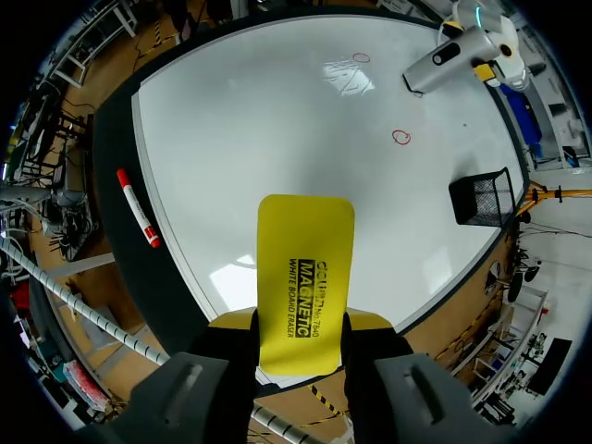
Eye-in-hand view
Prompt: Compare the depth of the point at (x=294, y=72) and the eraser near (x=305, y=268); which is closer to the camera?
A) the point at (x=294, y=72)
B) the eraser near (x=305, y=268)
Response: B

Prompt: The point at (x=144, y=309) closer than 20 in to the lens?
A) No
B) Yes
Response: B

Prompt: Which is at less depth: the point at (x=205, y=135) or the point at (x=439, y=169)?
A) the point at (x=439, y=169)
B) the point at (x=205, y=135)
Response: B

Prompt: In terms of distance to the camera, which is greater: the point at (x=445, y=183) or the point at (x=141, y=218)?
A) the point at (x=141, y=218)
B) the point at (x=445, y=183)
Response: B

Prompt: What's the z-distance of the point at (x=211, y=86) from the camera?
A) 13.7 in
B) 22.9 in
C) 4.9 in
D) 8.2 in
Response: D

